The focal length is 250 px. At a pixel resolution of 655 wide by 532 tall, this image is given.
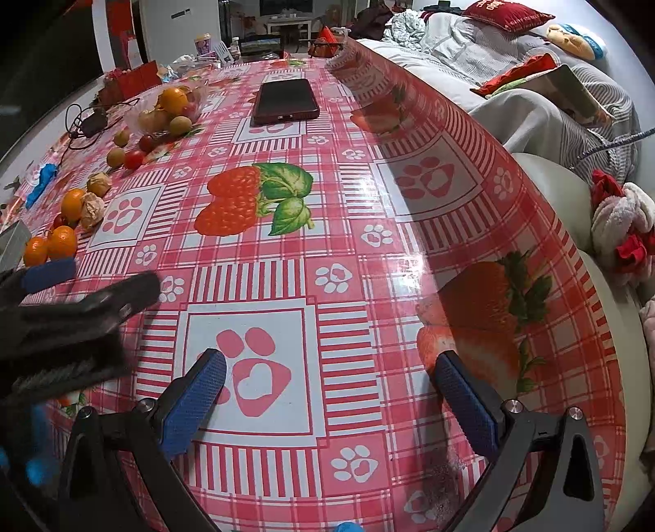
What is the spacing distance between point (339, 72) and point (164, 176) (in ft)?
1.212

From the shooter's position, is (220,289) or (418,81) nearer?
(220,289)

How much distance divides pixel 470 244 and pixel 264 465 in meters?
0.155

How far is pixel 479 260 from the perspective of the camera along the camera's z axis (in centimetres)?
12.2

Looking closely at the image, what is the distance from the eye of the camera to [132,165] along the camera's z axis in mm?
189

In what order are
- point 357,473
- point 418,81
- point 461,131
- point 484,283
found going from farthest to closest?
point 418,81, point 461,131, point 484,283, point 357,473

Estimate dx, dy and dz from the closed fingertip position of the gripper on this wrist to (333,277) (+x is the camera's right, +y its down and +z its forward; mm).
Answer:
(1, -38, 6)

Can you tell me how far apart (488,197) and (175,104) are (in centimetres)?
32.3

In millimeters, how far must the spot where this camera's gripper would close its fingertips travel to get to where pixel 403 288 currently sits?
50

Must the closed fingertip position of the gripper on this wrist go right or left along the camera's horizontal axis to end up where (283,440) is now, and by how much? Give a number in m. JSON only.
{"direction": "left", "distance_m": 0.021}

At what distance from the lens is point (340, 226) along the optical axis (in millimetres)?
153

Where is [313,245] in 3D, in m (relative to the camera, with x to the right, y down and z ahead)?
(-0.010, -0.020, 0.146)

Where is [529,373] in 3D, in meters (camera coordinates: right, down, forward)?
(0.093, 0.043, 0.085)

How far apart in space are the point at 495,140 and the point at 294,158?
0.503 ft

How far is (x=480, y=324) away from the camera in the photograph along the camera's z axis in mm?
111

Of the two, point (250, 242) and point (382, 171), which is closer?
point (250, 242)

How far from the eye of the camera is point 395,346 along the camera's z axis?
116 millimetres

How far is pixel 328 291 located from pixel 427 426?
0.083m

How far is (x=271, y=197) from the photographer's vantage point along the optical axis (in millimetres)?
166

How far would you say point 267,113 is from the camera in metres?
0.226

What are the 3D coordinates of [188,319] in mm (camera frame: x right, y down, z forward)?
(-76, 21, 120)

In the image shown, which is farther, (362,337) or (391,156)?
(391,156)

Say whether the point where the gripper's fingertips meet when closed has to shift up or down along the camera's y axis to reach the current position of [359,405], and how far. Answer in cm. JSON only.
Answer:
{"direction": "down", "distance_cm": 1.9}

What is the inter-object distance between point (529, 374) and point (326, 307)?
0.108 m

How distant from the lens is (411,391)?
0.342 feet

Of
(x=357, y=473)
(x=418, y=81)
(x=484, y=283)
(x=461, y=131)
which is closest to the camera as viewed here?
(x=357, y=473)

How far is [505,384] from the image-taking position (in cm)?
9.2
